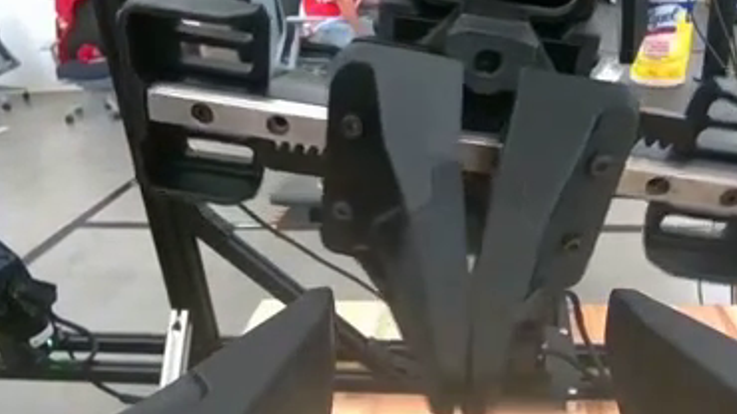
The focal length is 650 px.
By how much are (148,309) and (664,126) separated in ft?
8.530

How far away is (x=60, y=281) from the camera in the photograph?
283.9 cm

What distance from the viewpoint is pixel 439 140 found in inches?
5.42

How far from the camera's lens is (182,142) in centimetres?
18.6

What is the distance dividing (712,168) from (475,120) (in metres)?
0.065

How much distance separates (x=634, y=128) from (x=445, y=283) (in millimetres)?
60

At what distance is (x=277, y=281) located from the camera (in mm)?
700

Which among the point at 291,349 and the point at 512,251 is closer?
the point at 291,349

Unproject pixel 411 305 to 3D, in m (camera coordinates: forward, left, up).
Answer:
(0.124, -0.009, -0.019)

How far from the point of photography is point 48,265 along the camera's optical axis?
2.989m

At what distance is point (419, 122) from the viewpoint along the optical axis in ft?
0.457

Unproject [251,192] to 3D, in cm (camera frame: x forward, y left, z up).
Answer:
(18.5, 3.2, 0.4)

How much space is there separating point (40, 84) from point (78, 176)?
1.752m

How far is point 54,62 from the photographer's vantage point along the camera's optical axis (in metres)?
5.188

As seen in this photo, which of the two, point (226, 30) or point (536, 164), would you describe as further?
point (226, 30)

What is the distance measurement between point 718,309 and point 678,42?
621 millimetres

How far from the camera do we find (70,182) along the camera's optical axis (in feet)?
12.848

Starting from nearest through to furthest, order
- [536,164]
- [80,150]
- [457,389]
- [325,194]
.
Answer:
1. [457,389]
2. [536,164]
3. [325,194]
4. [80,150]

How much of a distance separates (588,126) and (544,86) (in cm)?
1.3

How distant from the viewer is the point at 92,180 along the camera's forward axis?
12.857ft

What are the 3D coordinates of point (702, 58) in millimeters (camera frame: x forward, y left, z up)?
(1241, -670, 297)

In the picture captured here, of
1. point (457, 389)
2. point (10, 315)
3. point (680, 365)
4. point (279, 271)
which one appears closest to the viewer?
point (680, 365)

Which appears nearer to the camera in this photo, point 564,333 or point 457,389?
point 457,389
